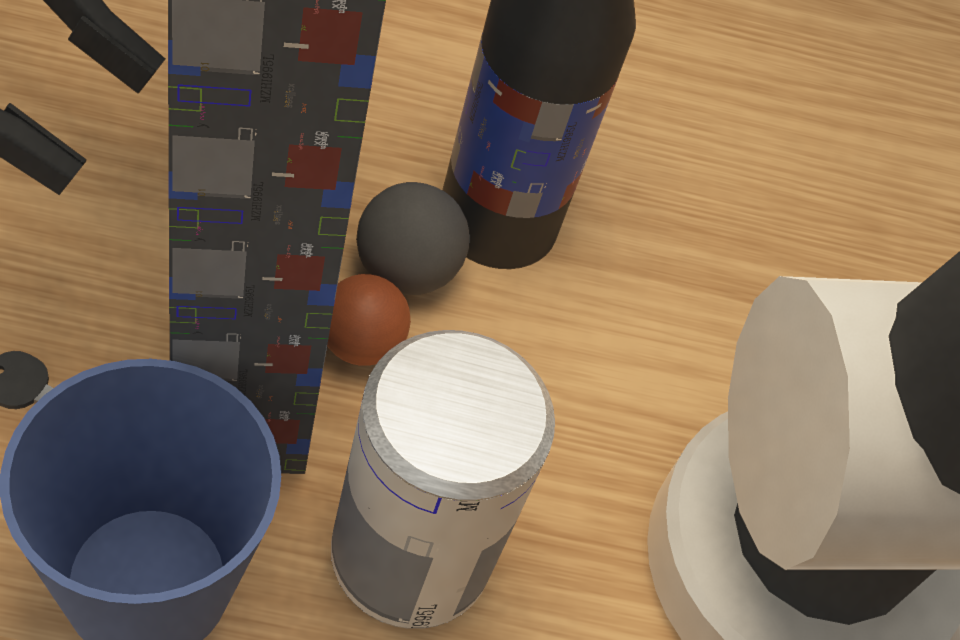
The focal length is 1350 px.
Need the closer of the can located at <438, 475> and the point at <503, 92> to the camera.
The can located at <438, 475>.
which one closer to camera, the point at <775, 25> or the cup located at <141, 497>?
The cup located at <141, 497>.
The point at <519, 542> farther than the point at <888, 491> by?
~0.139 m.
